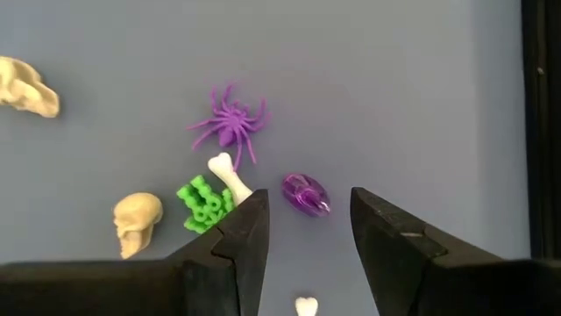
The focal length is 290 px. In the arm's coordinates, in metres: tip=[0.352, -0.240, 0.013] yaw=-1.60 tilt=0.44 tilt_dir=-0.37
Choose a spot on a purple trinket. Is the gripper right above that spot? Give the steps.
Purple trinket: pixel (305, 193)
Spot straight below the gripper: (297, 202)
Offset right in the picture ≈ 0.003 m
Offset up in the picture ≈ 0.004 m
Picture right, in the arm's axes = (cos(yaw), sin(yaw)) = (cos(-1.60), sin(-1.60)) = (-0.029, -1.000)
Picture up, in the arm's axes = (-sin(yaw), cos(yaw)) = (1.000, -0.029)
Move = offset right · picture right + offset up · picture up = 0.003 · (-0.029, -1.000) + 0.004 · (1.000, -0.029) = (0.004, -0.003) m
Goal = tip + move = (0.352, -0.240) + (0.004, -0.003) = (0.356, -0.243) m
Distance to move = √(0.004² + (-0.003)²) = 0.005 m
Lined up (within 0.02 m)? 0.005 < 0.02, so yes
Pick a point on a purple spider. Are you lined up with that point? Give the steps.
Purple spider: pixel (230, 121)
Spot straight below the gripper: (297, 202)
Offset right in the picture ≈ -0.029 m
Offset up in the picture ≈ 0.034 m
Picture right, in the arm's axes = (cos(yaw), sin(yaw)) = (cos(-1.60), sin(-1.60)) = (-0.029, -1.000)
Picture up, in the arm's axes = (-sin(yaw), cos(yaw)) = (1.000, -0.029)
Move = offset right · picture right + offset up · picture up = -0.029 · (-0.029, -1.000) + 0.034 · (1.000, -0.029) = (0.035, 0.028) m
Goal = tip + move = (0.352, -0.240) + (0.035, 0.028) = (0.387, -0.212) m
Distance to move = √(0.035² + 0.028²) = 0.045 m
Lined up (within 0.02 m)? 0.045 ≥ 0.02, so no
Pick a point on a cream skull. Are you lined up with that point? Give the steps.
Cream skull: pixel (138, 219)
Spot straight below the gripper: (297, 202)
Offset right in the picture ≈ -0.063 m
Offset up in the picture ≈ -0.005 m
Picture right, in the arm's axes = (cos(yaw), sin(yaw)) = (cos(-1.60), sin(-1.60)) = (-0.029, -1.000)
Picture up, in the arm's axes = (-sin(yaw), cos(yaw)) = (1.000, -0.029)
Move = offset right · picture right + offset up · picture up = -0.063 · (-0.029, -1.000) + (-0.005) · (1.000, -0.029) = (-0.003, 0.063) m
Goal = tip + move = (0.352, -0.240) + (-0.003, 0.063) = (0.349, -0.177) m
Distance to move = √((-0.003)² + 0.063²) = 0.063 m
Lined up (within 0.02 m)? 0.063 ≥ 0.02, so no
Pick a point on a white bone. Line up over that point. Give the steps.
White bone: pixel (230, 174)
Spot straight below the gripper: (297, 202)
Offset right in the picture ≈ -0.029 m
Offset up in the picture ≈ 0.012 m
Picture right, in the arm's axes = (cos(yaw), sin(yaw)) = (cos(-1.60), sin(-1.60)) = (-0.029, -1.000)
Picture up, in the arm's axes = (-sin(yaw), cos(yaw)) = (1.000, -0.029)
Move = offset right · picture right + offset up · picture up = -0.029 · (-0.029, -1.000) + 0.012 · (1.000, -0.029) = (0.013, 0.029) m
Goal = tip + move = (0.352, -0.240) + (0.013, 0.029) = (0.365, -0.211) m
Distance to move = √(0.013² + 0.029²) = 0.032 m
Lined up already (within 0.02 m)? 0.032 ≥ 0.02, so no
